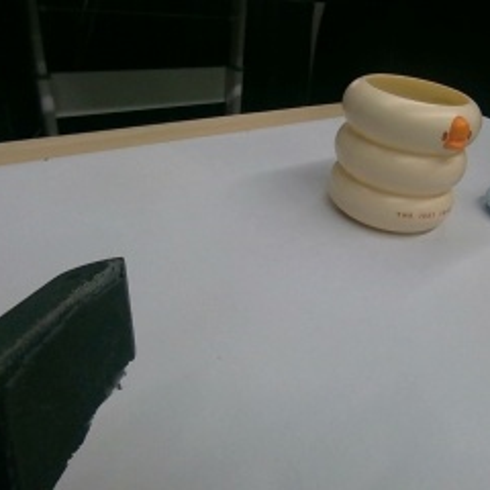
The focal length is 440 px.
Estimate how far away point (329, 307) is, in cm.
26.4
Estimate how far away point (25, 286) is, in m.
0.24
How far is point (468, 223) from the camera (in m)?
0.38
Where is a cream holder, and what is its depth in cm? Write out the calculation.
Position in the image: (409, 129)
Opposite edges: (337, 138), (464, 170)
Size in pixels = √((464 − 337)² + (170 − 138)²) = 131 px
Physical size ≈ 9.6 cm
Depth = focal length × physical size ÷ size in pixels = 440 × 9.6 ÷ 131 = 32.2 cm
